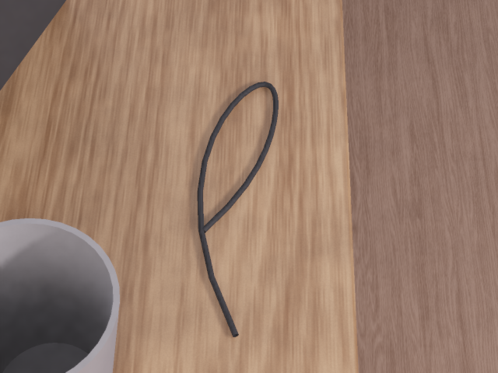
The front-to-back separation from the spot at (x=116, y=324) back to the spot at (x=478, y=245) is 101.8 cm.
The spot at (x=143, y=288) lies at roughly 57.4 cm from the camera.
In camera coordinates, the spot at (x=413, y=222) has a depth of 149.2 cm.
